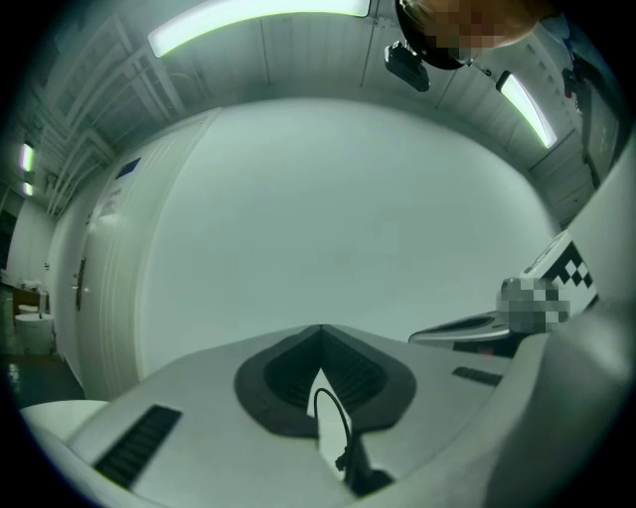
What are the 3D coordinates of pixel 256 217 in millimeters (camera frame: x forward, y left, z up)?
(365, 160, 90)

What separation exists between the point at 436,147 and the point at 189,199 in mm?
1032

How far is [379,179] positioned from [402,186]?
8.3cm

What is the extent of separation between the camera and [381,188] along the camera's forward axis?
0.413 m

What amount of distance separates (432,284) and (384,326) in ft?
0.585

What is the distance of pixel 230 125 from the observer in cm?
48.0

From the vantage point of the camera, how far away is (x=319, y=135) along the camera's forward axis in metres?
0.470

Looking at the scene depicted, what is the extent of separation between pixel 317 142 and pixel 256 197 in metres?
0.299

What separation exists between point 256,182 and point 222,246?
0.209 metres

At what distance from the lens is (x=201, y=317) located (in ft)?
0.950

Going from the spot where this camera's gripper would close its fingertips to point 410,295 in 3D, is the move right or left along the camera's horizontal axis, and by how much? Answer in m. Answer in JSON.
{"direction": "right", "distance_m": 0.220}

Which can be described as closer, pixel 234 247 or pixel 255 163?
pixel 234 247

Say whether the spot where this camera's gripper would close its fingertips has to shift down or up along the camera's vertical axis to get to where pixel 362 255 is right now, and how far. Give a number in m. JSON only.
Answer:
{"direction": "up", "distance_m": 0.047}

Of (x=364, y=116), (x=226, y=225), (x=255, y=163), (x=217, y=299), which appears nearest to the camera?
(x=217, y=299)

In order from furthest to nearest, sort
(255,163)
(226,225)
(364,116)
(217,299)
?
(364,116) → (255,163) → (226,225) → (217,299)

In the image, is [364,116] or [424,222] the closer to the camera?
[424,222]

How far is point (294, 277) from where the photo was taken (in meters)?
0.331

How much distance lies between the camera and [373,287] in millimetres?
334

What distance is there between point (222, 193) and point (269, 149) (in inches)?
8.74

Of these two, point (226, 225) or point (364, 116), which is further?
point (364, 116)

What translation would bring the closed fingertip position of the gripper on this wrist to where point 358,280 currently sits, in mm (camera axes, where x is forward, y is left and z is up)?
(227, -82, -10)

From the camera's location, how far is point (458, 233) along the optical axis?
38.8cm

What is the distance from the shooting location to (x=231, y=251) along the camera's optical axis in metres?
0.337

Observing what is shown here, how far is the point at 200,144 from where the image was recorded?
440mm

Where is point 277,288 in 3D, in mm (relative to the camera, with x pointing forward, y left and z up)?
(323, 92, -79)

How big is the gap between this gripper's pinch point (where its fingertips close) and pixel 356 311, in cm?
23.5

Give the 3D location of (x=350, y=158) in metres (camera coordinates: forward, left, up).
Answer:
(0.442, -0.103, 0.313)
